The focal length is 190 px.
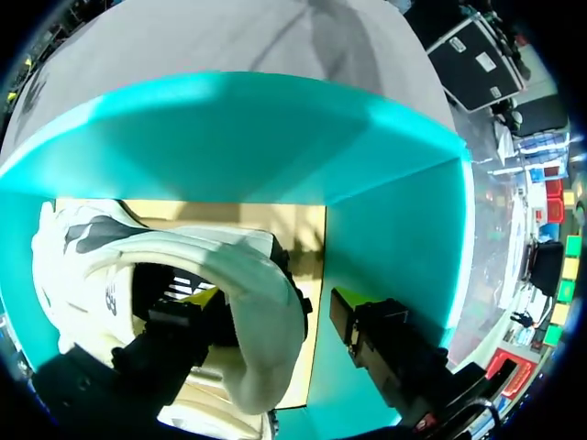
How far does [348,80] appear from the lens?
0.188 m

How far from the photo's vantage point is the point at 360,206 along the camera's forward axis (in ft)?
0.374

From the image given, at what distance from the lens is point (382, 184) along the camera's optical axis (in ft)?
0.300

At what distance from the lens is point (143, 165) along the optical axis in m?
0.062

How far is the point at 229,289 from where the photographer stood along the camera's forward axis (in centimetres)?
6.8

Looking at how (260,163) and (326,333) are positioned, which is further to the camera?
(326,333)

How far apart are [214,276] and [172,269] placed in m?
0.067

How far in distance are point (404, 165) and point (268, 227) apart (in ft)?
0.403

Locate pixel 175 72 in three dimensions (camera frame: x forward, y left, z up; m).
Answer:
(0.152, 0.132, 0.174)

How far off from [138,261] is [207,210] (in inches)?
3.71

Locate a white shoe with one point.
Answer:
[230, 266]

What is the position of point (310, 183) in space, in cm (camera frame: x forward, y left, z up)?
(9.7, -1.2, 1.8)

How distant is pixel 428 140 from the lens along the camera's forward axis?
0.041m

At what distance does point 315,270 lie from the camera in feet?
0.567

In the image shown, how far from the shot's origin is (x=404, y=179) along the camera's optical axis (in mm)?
74

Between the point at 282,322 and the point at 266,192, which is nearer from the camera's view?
the point at 282,322

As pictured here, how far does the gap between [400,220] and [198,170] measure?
0.092 m

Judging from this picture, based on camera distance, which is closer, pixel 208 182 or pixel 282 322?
pixel 282 322
